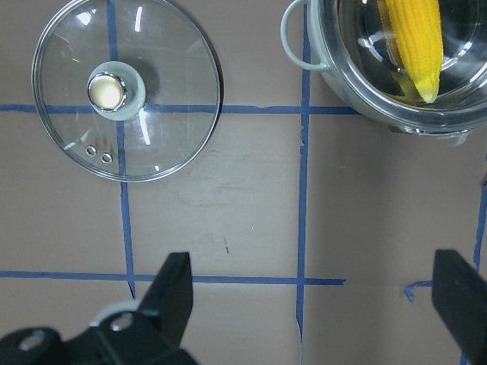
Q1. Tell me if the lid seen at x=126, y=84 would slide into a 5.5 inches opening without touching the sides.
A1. Nope

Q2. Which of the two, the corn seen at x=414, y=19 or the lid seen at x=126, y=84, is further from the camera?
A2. The lid, by depth.

